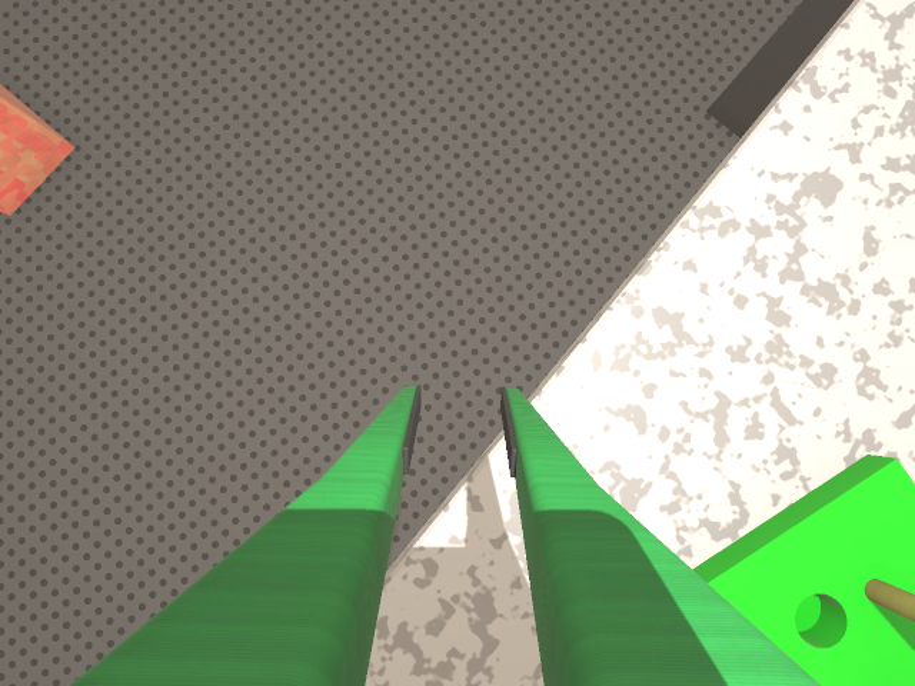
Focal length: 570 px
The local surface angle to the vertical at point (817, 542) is 90°.
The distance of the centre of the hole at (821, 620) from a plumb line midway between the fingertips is 19.7 centimeters.
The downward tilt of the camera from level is 84°.
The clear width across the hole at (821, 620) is 2.4 centimeters.
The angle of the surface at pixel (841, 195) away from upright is 90°.
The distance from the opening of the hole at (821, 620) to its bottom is 1.9 centimeters.
